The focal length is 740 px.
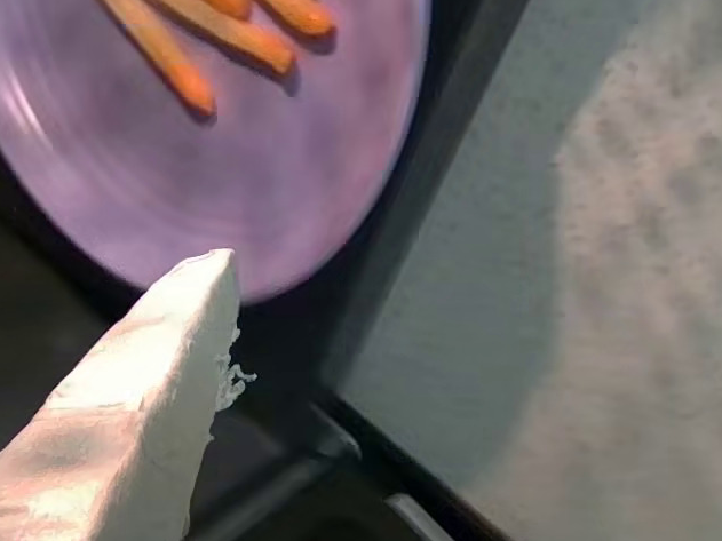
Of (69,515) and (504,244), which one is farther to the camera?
(504,244)

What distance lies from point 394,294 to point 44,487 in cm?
24.8

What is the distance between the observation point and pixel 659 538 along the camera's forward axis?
0.875 feet

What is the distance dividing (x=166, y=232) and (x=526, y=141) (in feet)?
0.440

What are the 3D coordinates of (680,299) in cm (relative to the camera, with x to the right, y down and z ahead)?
(10.9, 1.0, 24.4)

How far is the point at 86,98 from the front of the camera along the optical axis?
287 millimetres

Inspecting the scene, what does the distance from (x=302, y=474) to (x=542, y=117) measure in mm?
178

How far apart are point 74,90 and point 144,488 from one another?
0.237 meters

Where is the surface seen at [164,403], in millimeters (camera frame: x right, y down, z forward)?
(-24, 16, 91)

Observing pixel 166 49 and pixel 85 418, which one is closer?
pixel 85 418

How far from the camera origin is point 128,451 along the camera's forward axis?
82 mm

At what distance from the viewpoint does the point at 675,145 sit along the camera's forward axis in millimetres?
233

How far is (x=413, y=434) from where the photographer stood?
33.7cm

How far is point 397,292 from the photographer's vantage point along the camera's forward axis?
12.58 inches

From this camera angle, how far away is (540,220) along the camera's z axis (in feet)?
0.881

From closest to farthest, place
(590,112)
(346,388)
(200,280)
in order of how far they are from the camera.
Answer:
(200,280), (590,112), (346,388)

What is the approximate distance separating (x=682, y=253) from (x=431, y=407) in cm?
13.3

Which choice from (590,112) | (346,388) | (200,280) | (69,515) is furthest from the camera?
(346,388)

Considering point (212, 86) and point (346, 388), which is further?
point (346, 388)

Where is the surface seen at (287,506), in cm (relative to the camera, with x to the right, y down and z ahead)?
(-3.0, 9.9, 30.7)

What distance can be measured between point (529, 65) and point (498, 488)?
0.176 meters

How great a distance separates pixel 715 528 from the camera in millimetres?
251

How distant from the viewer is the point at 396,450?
0.344 m
